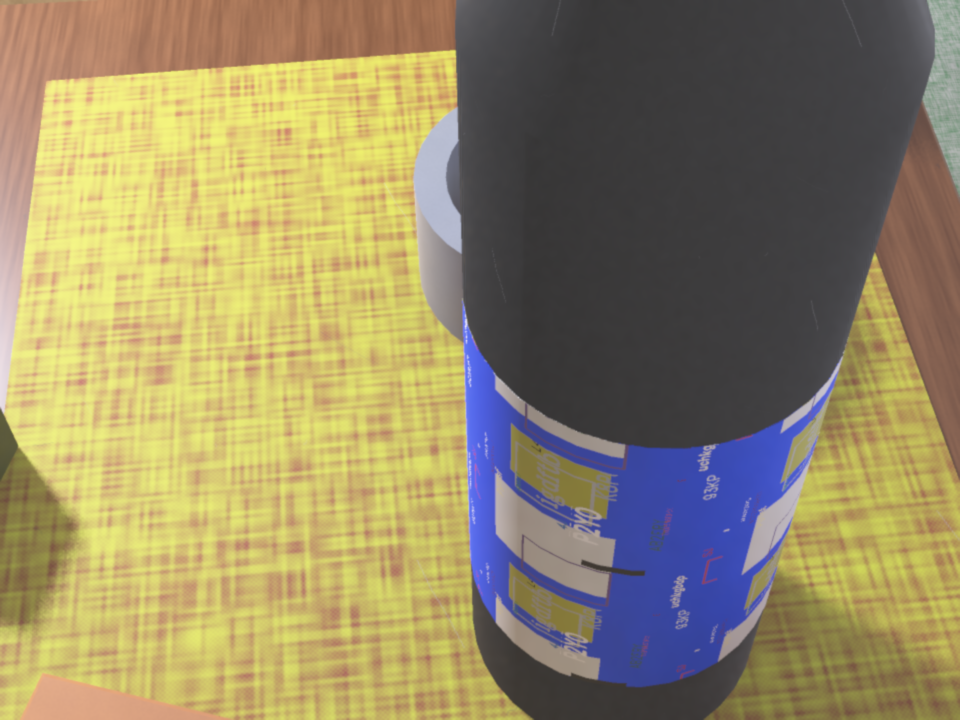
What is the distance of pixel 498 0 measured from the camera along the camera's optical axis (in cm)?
24.6

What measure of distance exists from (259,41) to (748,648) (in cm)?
34.9

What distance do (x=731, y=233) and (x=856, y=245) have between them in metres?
0.034

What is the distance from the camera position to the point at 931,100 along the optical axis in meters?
1.829

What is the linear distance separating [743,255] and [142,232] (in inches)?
13.69

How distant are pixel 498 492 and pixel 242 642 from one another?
136mm

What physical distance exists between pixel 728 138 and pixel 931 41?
5.0 centimetres

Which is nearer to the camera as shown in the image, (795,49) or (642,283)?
(795,49)

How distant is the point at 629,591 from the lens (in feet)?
1.131

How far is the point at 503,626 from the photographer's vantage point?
395 millimetres

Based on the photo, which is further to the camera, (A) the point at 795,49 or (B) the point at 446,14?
(B) the point at 446,14

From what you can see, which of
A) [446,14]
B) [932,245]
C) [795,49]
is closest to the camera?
[795,49]

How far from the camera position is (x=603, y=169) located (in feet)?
0.780

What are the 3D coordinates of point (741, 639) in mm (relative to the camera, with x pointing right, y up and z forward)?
(72, -77, 393)

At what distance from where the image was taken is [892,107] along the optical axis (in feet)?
0.793

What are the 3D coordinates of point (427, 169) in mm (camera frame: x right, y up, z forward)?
(-18, 67, 499)

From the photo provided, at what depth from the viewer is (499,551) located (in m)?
0.365

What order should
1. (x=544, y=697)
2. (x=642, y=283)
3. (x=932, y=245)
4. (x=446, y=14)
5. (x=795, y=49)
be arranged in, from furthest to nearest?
1. (x=446, y=14)
2. (x=932, y=245)
3. (x=544, y=697)
4. (x=642, y=283)
5. (x=795, y=49)

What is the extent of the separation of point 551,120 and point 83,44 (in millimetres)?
432

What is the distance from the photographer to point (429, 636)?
441 millimetres

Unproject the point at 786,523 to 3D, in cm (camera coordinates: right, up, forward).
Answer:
(7.7, -4.1, 35.6)

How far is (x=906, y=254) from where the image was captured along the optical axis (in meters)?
0.538

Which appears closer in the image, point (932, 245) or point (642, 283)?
point (642, 283)
